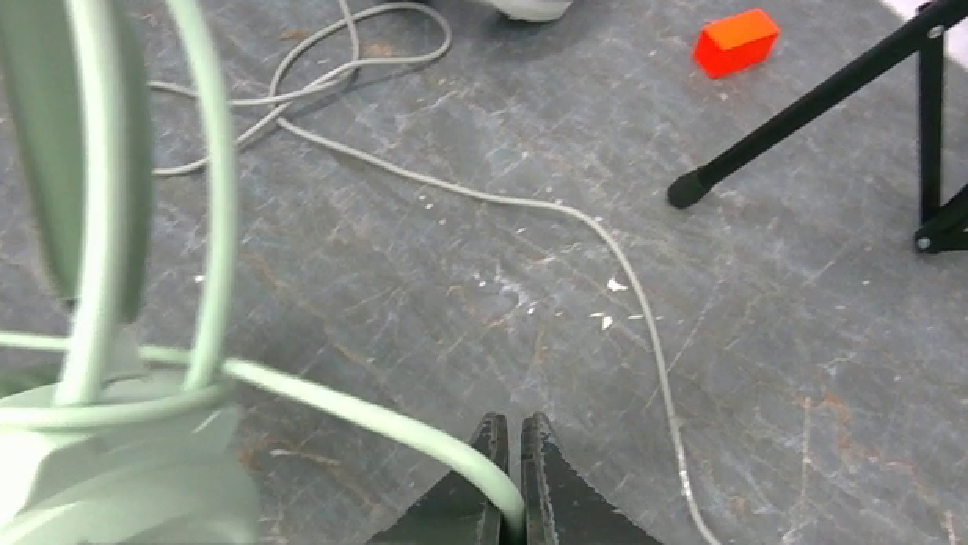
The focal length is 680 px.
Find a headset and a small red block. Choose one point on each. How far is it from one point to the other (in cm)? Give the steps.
Headset: pixel (50, 489), depth ≈ 12.1 cm
Small red block: pixel (736, 41), depth ≈ 45.5 cm
Difference across the image ≈ 32.7 cm
Depth difference = 45.5 − 12.1 = 33.4 cm
Straight-line distance = √(difference across the image² + depth difference²) = √(32.7² + 33.4²) = 46.7 cm
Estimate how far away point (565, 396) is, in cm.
35.5
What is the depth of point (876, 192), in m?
0.440
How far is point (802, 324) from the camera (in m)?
0.389
